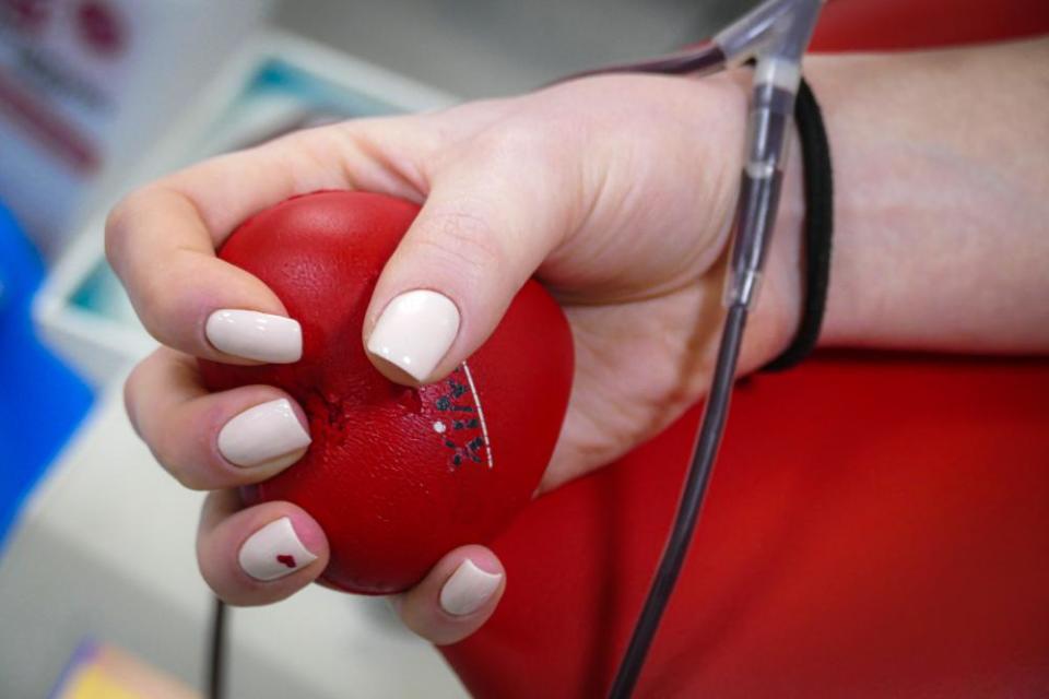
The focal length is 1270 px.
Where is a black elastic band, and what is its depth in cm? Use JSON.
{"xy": [812, 227], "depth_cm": 26.4}
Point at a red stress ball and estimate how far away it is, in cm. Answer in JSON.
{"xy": [380, 424], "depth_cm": 20.2}
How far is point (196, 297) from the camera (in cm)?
20.0
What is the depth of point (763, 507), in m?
0.243
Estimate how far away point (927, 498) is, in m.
0.244
